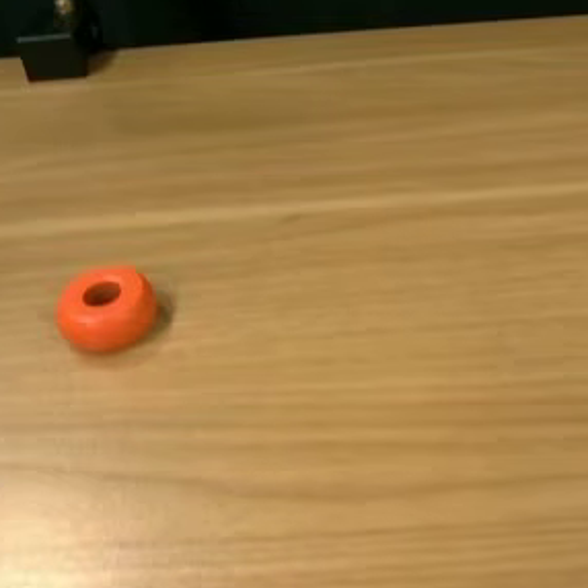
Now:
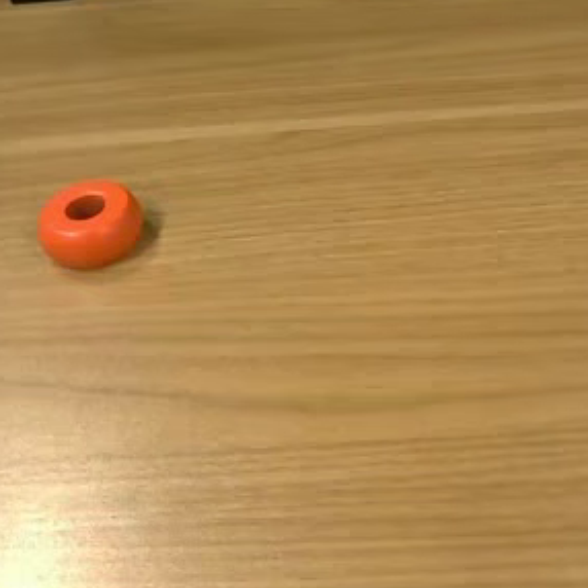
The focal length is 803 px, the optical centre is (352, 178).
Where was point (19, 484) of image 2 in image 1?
[38, 571]
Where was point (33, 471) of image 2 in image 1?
[52, 559]
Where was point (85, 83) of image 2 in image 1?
[100, 164]
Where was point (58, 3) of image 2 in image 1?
[74, 81]
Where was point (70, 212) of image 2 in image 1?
[88, 298]
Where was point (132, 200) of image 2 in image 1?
[147, 286]
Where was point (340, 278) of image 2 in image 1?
[346, 364]
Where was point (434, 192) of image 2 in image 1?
[437, 276]
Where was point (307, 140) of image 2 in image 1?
[314, 223]
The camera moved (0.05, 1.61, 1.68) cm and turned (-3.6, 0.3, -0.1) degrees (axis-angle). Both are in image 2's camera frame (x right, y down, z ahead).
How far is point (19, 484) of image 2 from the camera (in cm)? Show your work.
Same point in image 1: (38, 571)
Lens distortion: too large to triangulate
Depth ≈ 25.8 cm
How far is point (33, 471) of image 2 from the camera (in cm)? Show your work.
Same point in image 1: (52, 559)
Lens distortion: too large to triangulate
Depth ≈ 26.2 cm
